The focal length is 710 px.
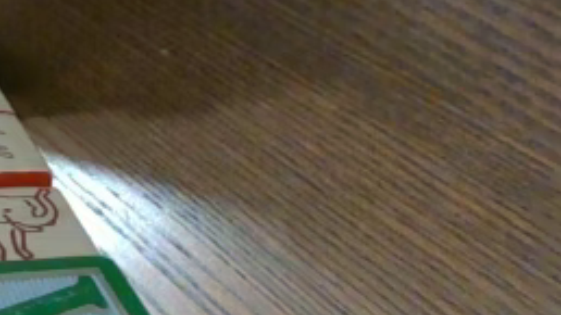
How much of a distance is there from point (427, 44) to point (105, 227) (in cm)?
9.3

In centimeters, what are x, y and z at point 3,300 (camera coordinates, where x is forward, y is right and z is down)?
(9.5, -3.9, 2.0)

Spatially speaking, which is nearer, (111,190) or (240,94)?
(240,94)

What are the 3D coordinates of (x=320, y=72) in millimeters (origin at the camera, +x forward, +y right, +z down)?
(138, 7, -15)

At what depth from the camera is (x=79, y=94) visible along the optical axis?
176 millimetres

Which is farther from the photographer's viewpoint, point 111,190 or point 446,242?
point 111,190

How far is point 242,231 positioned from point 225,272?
0.037 ft

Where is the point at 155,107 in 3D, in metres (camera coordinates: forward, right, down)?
(0.162, -0.029, -0.012)

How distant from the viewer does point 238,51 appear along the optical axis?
14.7 cm

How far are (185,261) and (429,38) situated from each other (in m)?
0.074

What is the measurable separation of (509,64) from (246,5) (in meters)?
0.050

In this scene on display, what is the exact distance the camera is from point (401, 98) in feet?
0.429

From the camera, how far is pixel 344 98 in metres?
0.136

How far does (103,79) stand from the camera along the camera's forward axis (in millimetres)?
170

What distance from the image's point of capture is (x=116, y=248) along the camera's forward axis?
17.7 centimetres

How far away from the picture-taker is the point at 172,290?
0.554 feet

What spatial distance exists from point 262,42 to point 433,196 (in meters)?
0.044

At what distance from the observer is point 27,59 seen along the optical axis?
0.185 meters

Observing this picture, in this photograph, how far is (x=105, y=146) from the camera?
6.83 inches

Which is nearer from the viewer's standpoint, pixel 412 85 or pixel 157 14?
pixel 412 85
